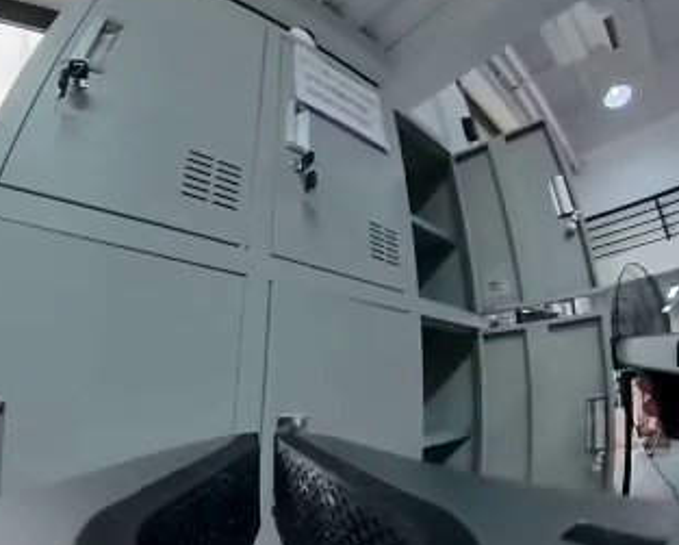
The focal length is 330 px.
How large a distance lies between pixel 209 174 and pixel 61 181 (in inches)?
6.19

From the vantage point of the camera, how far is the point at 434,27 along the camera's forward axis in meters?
1.425

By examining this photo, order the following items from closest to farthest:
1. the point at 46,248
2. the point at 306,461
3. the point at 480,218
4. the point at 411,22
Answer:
the point at 306,461
the point at 46,248
the point at 480,218
the point at 411,22

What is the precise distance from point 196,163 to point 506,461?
764mm

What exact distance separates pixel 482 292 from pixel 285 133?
55.5 cm

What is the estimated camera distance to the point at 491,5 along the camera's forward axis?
120.3cm

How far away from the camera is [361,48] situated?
1.463m

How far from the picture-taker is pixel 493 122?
4.759 meters

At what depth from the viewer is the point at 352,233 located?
1.585 feet

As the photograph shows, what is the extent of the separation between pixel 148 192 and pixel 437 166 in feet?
2.582

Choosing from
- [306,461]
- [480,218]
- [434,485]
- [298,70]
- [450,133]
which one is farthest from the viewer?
[450,133]

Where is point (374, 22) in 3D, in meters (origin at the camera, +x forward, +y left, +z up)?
(1.488, -0.234, 1.275)

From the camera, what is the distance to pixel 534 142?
732 millimetres

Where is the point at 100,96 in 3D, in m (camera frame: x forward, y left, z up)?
(0.266, 0.245, 0.195)

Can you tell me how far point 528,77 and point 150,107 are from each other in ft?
17.860

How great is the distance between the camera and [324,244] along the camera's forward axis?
436 mm

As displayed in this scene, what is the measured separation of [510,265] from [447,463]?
1.541 feet

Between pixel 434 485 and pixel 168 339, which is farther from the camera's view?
pixel 168 339

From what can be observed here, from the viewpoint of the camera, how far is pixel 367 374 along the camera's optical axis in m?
0.434

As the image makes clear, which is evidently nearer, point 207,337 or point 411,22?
point 207,337

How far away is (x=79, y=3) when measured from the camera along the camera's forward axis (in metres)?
0.260

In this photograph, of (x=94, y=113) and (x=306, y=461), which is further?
(x=94, y=113)

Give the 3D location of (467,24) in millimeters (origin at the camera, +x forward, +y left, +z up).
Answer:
(1306, -634, 1111)
